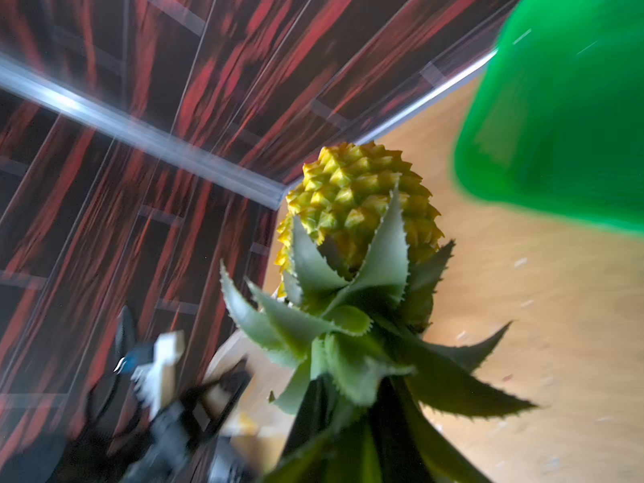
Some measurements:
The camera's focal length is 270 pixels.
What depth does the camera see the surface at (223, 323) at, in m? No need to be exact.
approximately 0.89 meters
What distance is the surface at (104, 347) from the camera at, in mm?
approximately 724 millimeters
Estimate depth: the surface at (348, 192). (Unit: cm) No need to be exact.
approximately 12 centimeters
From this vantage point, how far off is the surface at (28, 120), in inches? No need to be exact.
approximately 28 inches
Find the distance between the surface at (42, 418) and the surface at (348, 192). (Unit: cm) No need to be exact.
approximately 91 centimeters
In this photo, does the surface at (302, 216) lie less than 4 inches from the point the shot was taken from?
no
